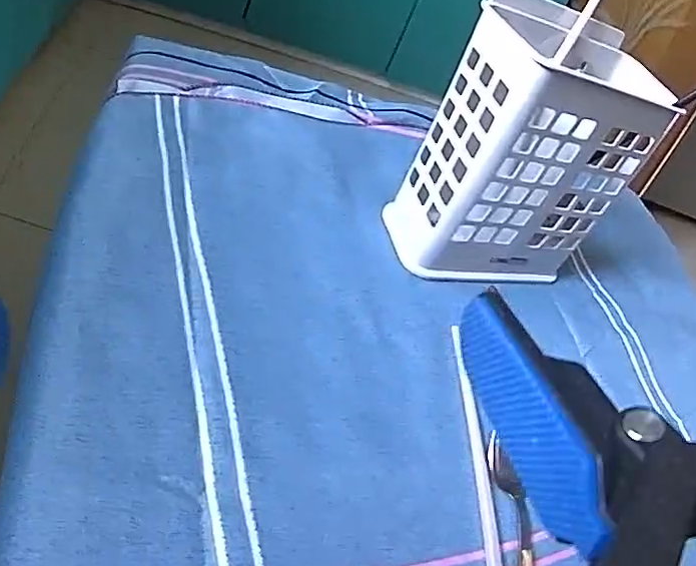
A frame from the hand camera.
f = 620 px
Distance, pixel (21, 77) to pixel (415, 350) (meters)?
1.09 m
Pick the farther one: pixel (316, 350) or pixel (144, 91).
pixel (144, 91)
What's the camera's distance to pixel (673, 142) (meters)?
1.18 m
